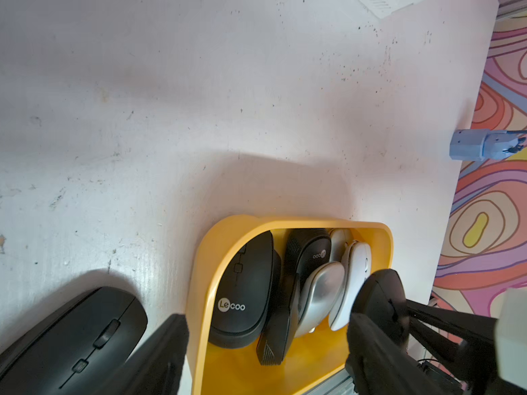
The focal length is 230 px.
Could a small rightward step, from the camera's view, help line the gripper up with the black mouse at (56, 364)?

No

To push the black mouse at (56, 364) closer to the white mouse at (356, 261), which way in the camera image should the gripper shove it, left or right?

Right

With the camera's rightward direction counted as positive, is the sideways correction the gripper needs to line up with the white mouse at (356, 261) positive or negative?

Positive

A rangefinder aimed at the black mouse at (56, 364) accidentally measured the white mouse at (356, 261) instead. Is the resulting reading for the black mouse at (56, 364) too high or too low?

Too high

